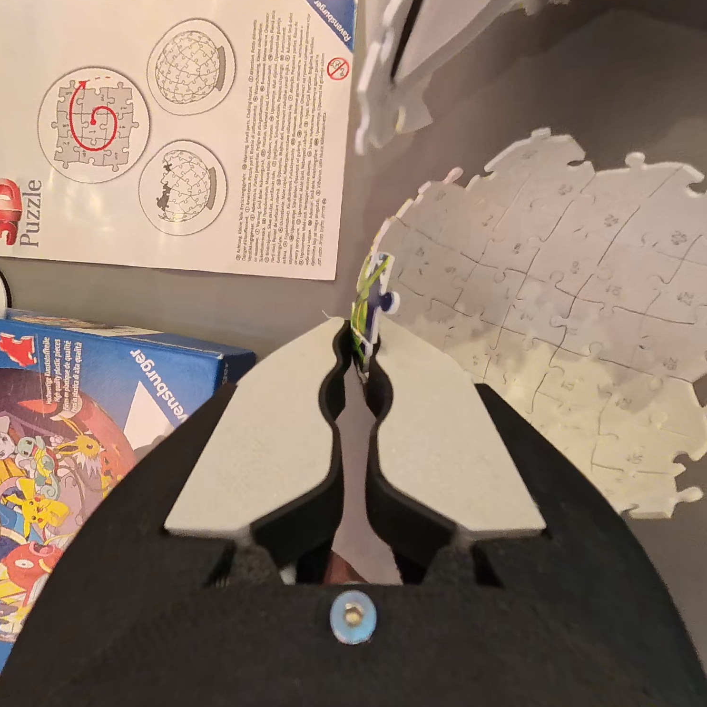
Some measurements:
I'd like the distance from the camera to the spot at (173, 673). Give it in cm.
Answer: about 4.5 centimetres
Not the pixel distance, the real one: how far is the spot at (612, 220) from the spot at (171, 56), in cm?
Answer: about 23.4 centimetres
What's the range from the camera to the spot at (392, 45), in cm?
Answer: about 8.2 centimetres
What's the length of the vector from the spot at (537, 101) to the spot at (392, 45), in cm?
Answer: about 15.4 centimetres
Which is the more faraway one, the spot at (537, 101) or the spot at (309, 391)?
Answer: the spot at (537, 101)
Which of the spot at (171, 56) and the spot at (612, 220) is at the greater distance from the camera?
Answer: the spot at (171, 56)
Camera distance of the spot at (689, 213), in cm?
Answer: about 12.6 centimetres
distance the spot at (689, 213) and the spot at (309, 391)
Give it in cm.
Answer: about 13.8 centimetres
